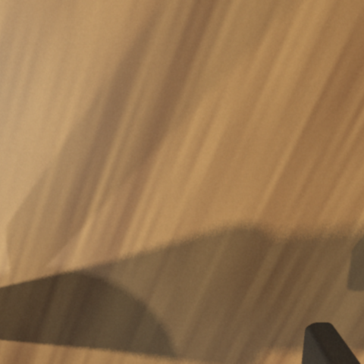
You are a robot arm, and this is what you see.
Prompt: What is the depth value of point (x=172, y=325)?
Response: Estimated at 10.2 cm.

Prompt: What is the depth value of point (x=100, y=148)?
Response: Estimated at 8.8 cm.

Prompt: What is the depth value of point (x=361, y=89)?
Response: Estimated at 8.4 cm.

Prompt: What is the depth value of point (x=151, y=162)?
Response: Estimated at 8.9 cm.

